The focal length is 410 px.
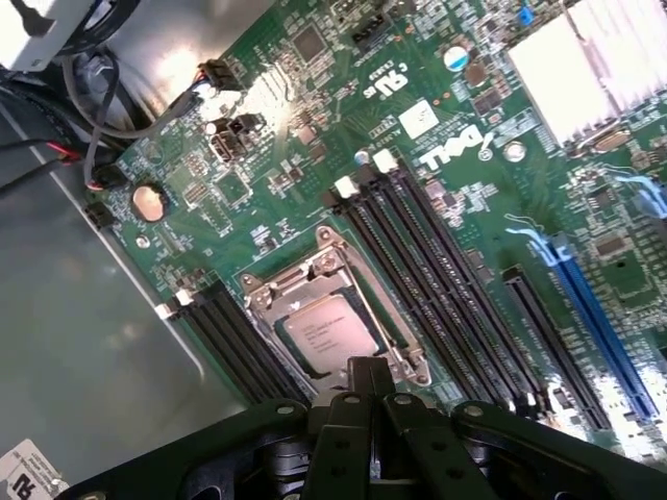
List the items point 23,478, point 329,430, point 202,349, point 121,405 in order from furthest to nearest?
point 202,349, point 121,405, point 23,478, point 329,430

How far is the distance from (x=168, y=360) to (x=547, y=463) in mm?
213

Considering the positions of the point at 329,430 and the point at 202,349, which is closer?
the point at 329,430

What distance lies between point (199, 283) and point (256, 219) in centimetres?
6.0

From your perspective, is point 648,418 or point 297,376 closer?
point 648,418

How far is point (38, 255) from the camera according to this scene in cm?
20.8

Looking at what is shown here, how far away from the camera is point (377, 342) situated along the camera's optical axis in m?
0.212

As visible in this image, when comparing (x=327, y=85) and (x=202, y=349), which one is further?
(x=202, y=349)

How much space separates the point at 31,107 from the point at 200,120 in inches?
4.62

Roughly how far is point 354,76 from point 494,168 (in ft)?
0.232

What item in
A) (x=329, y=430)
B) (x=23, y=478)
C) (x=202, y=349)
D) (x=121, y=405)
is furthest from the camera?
(x=202, y=349)

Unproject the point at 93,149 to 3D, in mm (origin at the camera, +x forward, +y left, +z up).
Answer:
(196, 116, 51)

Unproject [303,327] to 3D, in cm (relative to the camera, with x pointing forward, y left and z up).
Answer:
(22.1, 1.6, -3.9)

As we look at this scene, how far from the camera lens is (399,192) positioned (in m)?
0.185

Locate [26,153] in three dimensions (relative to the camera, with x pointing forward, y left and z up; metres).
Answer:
(0.228, 0.172, 0.057)

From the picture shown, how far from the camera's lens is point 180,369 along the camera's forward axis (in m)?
0.246

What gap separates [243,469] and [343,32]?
163 mm

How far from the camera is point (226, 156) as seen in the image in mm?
192

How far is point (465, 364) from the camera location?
0.669 feet

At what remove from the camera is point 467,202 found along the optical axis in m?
0.180

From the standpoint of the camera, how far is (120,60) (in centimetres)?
22.1

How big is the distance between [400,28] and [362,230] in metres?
0.086

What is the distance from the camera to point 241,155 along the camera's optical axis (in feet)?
0.653
